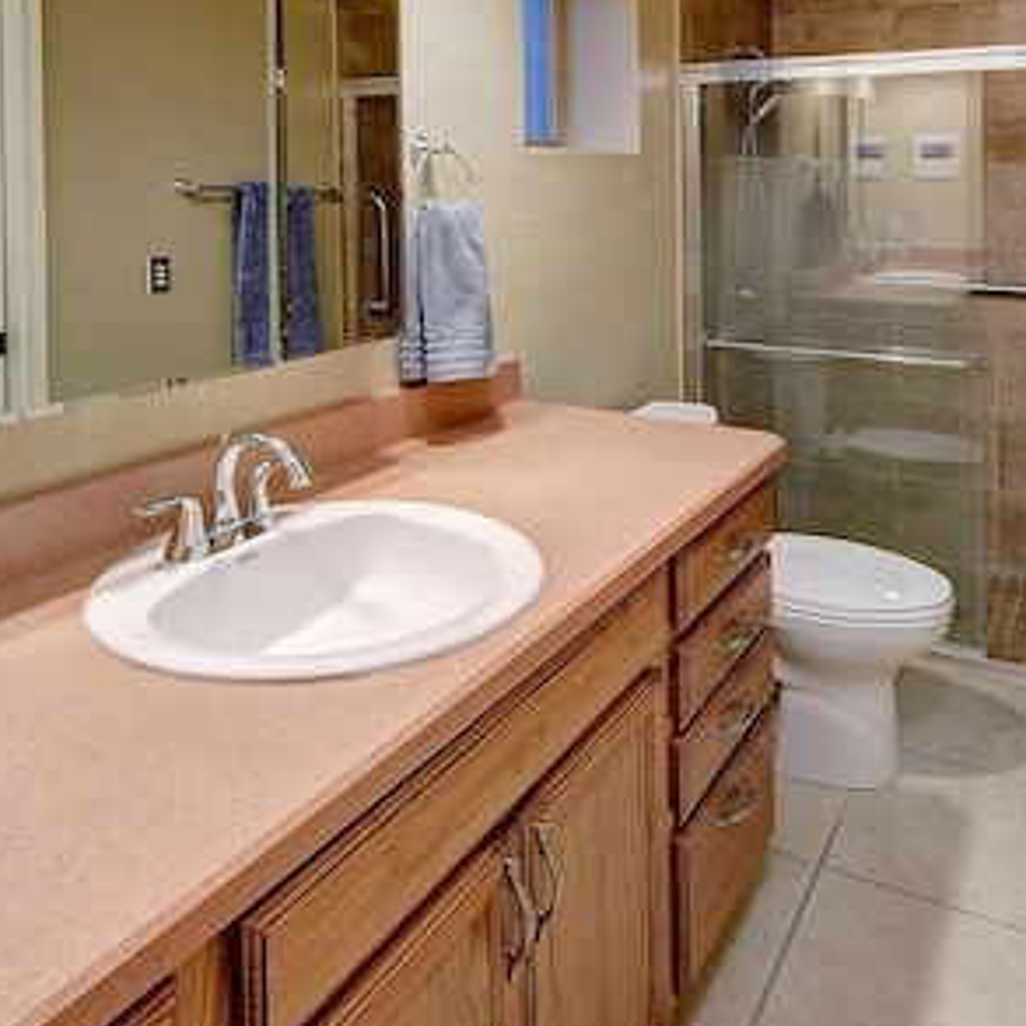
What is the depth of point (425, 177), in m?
1.983
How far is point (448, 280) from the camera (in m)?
1.915
